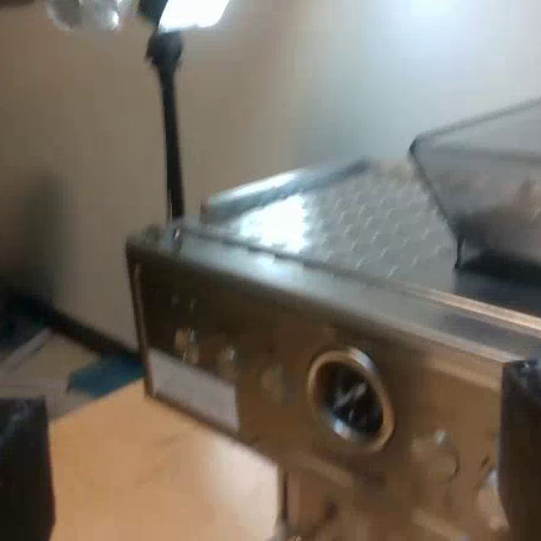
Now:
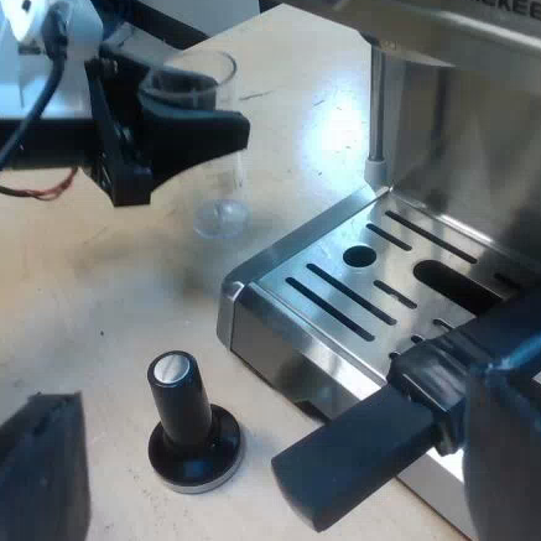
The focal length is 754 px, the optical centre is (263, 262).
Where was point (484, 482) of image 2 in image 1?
on the gripper
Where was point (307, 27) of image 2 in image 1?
hidden
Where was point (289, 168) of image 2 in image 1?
[207, 513]
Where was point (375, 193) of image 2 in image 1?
out of view
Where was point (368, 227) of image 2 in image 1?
out of view
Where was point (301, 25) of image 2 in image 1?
hidden
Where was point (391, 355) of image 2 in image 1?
out of view
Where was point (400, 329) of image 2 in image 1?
out of view
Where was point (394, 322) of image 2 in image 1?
out of view
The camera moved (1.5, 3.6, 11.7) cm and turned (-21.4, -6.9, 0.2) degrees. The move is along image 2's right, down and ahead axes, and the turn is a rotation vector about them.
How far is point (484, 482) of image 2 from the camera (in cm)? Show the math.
Match in image 1: it moves with the camera, so can't triangulate
Depth ≈ 10.8 cm
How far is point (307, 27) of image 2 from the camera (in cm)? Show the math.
Match in image 1: hidden, so can't triangulate
Depth ≈ 78.2 cm
